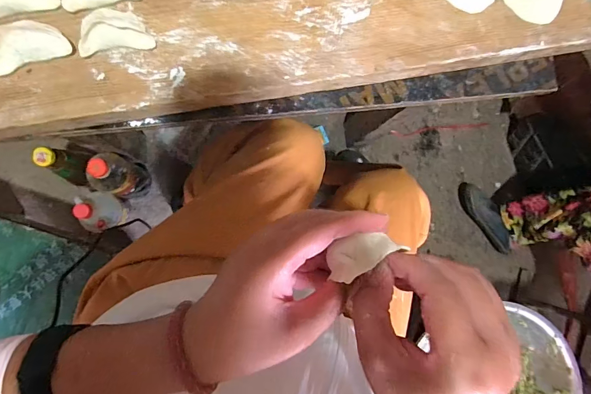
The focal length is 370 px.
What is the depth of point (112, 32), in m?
0.334
